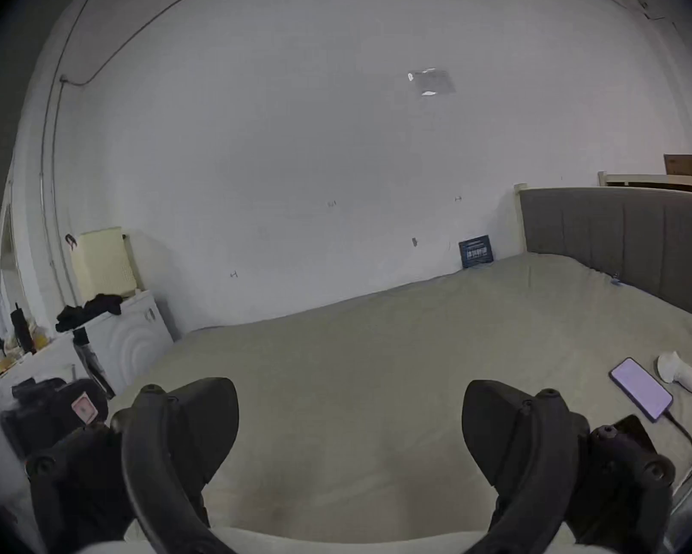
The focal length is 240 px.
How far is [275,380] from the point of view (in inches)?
25.48

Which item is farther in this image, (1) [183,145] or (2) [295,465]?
(1) [183,145]

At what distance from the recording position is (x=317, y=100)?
990 millimetres

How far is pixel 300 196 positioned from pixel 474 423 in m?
1.17

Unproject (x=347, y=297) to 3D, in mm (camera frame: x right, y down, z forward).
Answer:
(5, 105, 1236)

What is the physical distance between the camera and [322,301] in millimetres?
1251

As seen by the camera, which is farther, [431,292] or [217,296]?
[217,296]

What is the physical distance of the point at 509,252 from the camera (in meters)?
1.11

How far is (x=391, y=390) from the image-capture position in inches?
19.57

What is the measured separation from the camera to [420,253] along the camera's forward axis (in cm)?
115.2

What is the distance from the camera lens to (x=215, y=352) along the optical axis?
0.93 m

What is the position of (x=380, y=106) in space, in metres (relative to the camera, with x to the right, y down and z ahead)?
(0.163, -0.823, 0.978)

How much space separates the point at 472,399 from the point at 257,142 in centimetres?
132.5

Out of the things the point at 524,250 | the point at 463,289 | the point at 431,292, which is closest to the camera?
the point at 463,289

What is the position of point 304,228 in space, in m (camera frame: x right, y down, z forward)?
(-0.203, -0.235, 1.163)

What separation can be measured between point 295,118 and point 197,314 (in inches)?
50.13

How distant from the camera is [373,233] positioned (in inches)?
45.07

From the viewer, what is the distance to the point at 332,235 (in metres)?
1.16

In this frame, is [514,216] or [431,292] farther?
[514,216]

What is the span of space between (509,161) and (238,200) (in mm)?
1435

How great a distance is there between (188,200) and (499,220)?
1.71 meters

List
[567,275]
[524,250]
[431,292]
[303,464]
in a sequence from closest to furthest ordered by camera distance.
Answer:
[303,464] < [567,275] < [431,292] < [524,250]

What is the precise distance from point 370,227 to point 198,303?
44.15 inches
